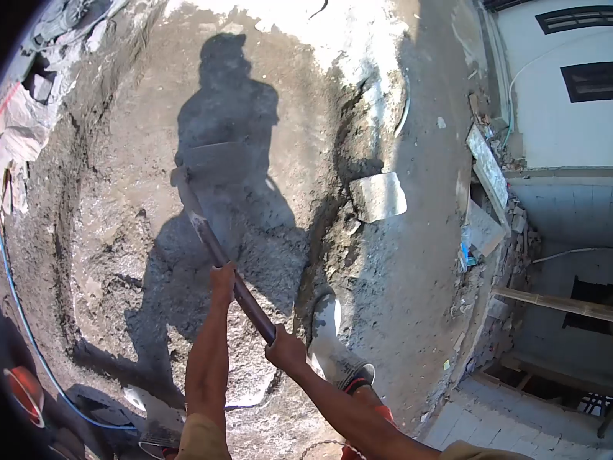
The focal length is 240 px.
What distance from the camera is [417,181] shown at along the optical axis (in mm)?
1083

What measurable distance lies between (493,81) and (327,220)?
2.06 m

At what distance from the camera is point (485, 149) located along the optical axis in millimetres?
1277

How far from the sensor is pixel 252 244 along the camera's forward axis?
0.80 m

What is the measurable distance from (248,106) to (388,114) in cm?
54.8

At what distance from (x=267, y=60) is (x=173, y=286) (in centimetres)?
88.5

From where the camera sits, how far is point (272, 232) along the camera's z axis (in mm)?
857

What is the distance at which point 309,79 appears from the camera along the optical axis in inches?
31.95

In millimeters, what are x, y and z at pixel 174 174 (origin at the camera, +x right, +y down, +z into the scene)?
(-401, -160, 617)

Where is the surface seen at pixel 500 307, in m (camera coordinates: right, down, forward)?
(1.838, 0.773, 1.622)

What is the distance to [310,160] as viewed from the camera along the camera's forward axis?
881mm

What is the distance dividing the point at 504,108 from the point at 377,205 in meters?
1.74

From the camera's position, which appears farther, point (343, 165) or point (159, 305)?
point (343, 165)

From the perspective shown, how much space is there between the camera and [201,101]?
70.7 centimetres

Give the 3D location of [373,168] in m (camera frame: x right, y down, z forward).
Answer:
(0.259, -0.241, 0.873)

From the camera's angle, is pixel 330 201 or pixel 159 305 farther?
pixel 330 201

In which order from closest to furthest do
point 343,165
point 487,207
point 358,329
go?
point 343,165, point 358,329, point 487,207

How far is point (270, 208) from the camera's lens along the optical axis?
862 mm

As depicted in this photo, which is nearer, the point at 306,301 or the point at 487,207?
the point at 306,301

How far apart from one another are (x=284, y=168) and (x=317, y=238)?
0.29m

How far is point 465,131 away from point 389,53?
2.464 ft

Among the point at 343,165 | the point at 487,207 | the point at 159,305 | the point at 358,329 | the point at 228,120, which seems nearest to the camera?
the point at 159,305

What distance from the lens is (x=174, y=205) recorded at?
0.73 meters
